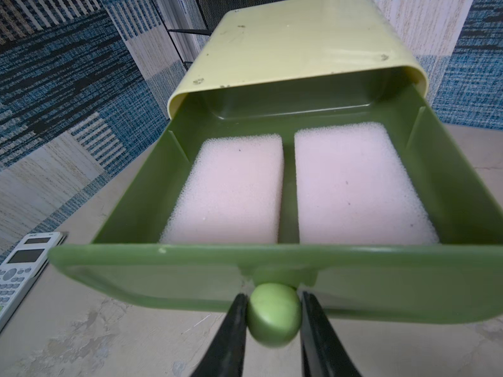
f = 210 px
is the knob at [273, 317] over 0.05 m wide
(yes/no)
no
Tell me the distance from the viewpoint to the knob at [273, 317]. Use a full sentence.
The camera is separated from the knob at [273, 317] by 0.080 m.
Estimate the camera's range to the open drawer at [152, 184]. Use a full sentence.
The estimated depth of the open drawer at [152, 184] from the camera is 0.154 m.
